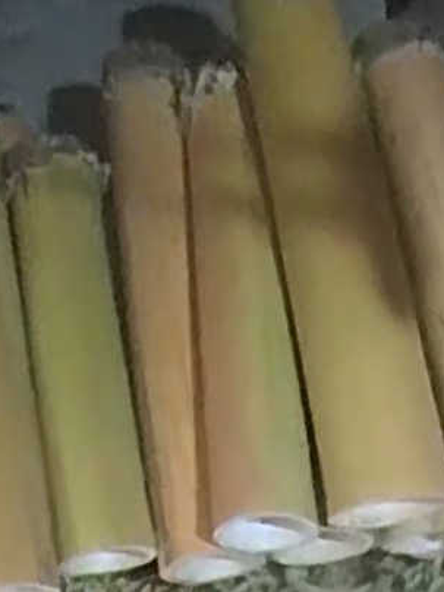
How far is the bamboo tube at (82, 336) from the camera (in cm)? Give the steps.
Edge pixels: (51, 147), (109, 574)
True span ≈ 31.4 cm
Apparent span = √((109 − 51)² + (574 − 147)²) = 431 px
Focal length ≈ 1110 px
Depth = focal length × true span / apparent span = 1110 × 31.4 / 431 = 80.9 cm
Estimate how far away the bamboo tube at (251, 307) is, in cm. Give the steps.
Edge pixels: (206, 65), (266, 551)
True span ≈ 35.0 cm
Apparent span = √((266 − 206)² + (551 − 65)²) = 490 px
Depth = focal length × true span / apparent span = 1110 × 35.0 / 490 = 79.3 cm
